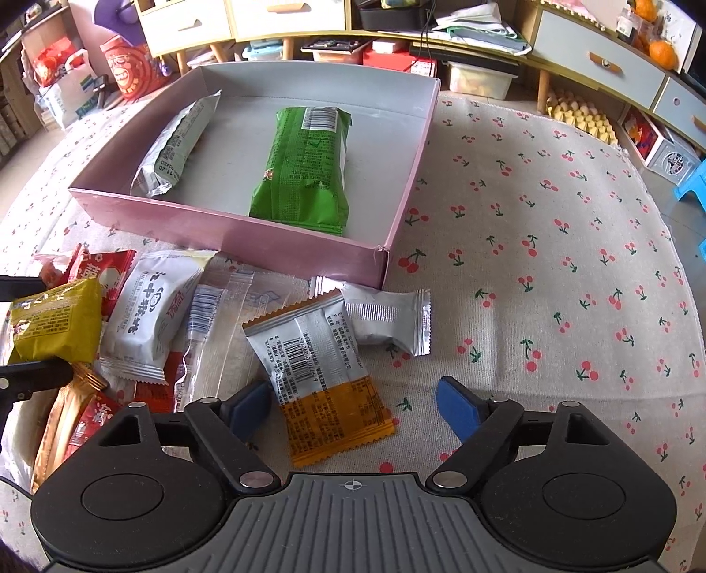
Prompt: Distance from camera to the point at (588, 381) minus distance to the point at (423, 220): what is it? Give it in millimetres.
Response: about -54 millimeters

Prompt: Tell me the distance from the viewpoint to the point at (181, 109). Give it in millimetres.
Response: about 258 millimeters

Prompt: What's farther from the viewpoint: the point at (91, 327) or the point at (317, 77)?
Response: the point at (317, 77)

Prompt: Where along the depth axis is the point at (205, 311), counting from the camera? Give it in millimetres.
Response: about 154 millimeters

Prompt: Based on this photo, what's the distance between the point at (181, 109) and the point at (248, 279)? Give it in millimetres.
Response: about 234 millimeters

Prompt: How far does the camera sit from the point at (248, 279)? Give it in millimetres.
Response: about 173 millimeters

